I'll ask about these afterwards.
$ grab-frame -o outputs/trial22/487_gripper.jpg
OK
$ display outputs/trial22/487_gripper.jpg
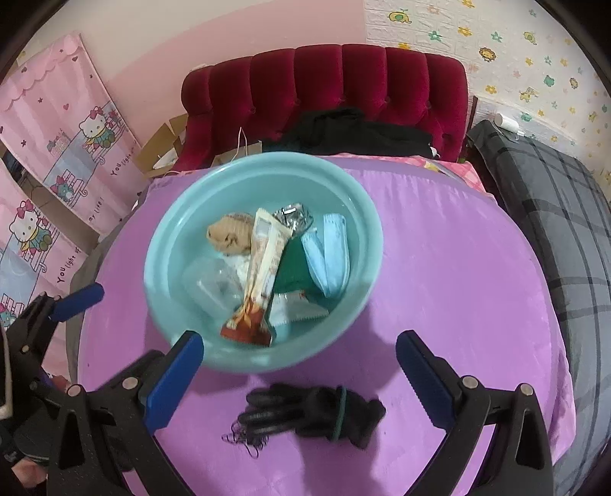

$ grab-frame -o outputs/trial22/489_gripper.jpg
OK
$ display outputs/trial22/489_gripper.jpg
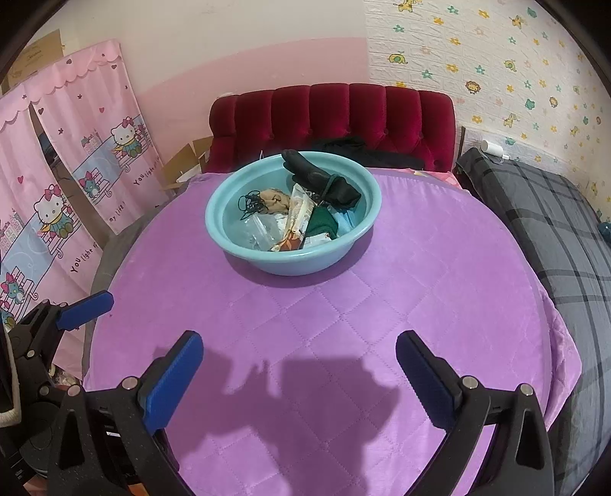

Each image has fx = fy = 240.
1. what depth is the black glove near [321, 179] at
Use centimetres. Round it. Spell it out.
thirty-six centimetres
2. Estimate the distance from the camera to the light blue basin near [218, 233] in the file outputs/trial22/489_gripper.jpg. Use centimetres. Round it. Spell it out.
thirty centimetres
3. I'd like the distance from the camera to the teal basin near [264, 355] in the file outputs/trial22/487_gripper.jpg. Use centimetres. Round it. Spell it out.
eighteen centimetres
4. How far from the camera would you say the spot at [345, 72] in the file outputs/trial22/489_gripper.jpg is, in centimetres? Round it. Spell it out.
eighty-four centimetres
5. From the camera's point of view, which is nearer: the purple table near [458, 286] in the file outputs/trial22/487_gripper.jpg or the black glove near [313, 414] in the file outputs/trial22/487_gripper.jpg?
the black glove
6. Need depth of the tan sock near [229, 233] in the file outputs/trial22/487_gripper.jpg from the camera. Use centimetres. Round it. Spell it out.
twenty-five centimetres
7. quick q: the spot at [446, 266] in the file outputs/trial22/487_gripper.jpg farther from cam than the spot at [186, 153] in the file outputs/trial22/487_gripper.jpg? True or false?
false
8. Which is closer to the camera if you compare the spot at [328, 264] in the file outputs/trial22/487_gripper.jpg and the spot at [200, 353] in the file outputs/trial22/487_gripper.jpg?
the spot at [200, 353] in the file outputs/trial22/487_gripper.jpg
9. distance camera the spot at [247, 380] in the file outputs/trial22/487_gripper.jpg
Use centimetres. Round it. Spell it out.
twenty-six centimetres
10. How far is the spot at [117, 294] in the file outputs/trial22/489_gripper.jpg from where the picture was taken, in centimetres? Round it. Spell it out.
thirty-seven centimetres
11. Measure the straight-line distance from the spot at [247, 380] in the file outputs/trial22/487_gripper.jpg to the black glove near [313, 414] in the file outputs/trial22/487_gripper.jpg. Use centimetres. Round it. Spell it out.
ten centimetres
